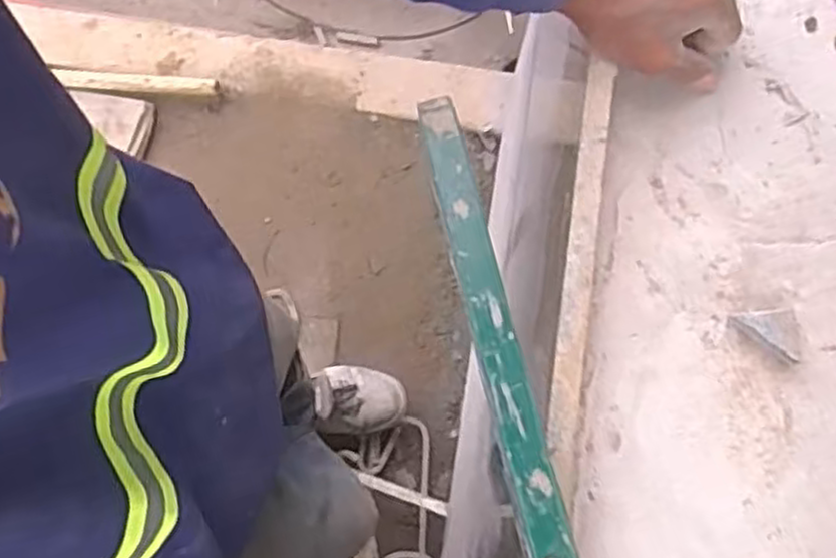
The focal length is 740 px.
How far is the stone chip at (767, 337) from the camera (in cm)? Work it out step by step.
Opposite edges: (728, 323), (798, 323)
Actual size ≈ 4.5 cm
Size in pixels = 798 - 728 = 70 px
Distance = focal length * actual size / size in pixels = 740 * 4.5 / 70 = 47.6 cm
